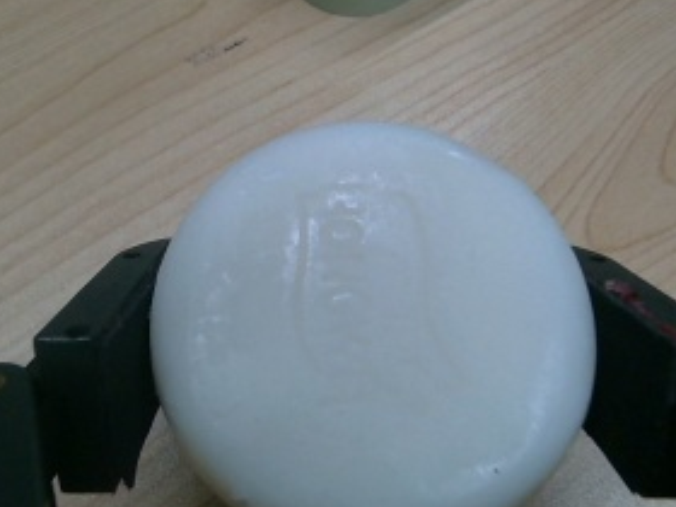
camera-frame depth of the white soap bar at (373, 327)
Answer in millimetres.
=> 69
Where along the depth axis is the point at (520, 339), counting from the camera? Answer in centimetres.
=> 7.0
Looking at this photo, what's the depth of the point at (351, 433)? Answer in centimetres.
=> 6.5
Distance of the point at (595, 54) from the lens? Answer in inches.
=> 6.1
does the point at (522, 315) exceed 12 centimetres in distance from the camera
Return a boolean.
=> false
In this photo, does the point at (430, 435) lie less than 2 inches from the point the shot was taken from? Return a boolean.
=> false
